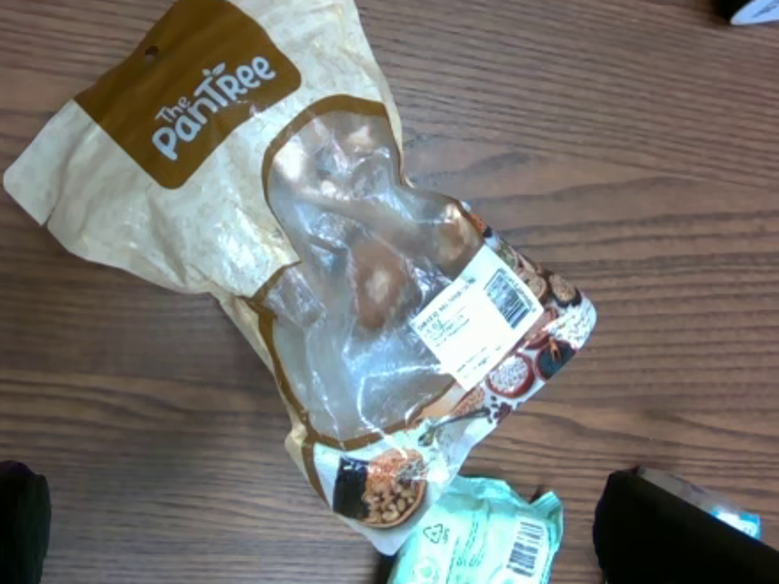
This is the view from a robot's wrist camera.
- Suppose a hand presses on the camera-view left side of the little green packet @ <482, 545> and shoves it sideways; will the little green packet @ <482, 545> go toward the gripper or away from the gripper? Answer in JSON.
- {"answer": "away from the gripper"}
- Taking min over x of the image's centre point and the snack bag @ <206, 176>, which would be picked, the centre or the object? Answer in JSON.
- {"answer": "the object"}
